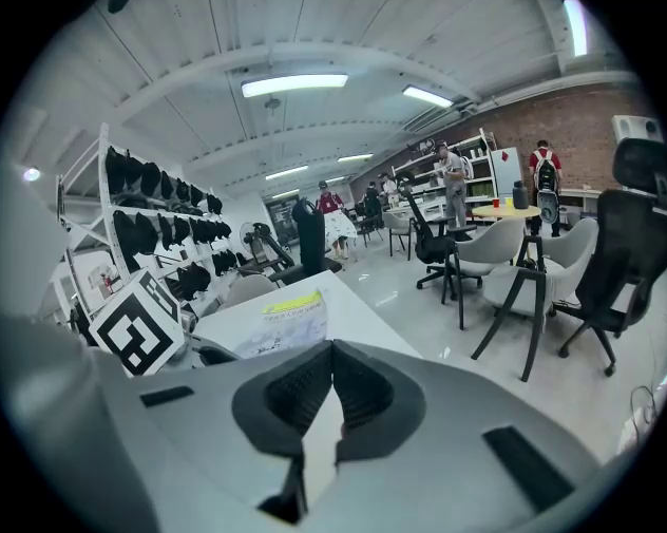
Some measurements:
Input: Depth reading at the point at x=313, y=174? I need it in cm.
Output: roughly 435 centimetres
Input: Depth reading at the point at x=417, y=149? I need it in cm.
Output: roughly 332 centimetres
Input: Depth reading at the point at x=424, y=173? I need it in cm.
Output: roughly 337 centimetres
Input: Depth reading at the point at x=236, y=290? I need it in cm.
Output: roughly 77 centimetres
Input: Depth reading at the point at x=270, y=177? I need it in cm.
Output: roughly 371 centimetres
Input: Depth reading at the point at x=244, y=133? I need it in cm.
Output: roughly 203 centimetres
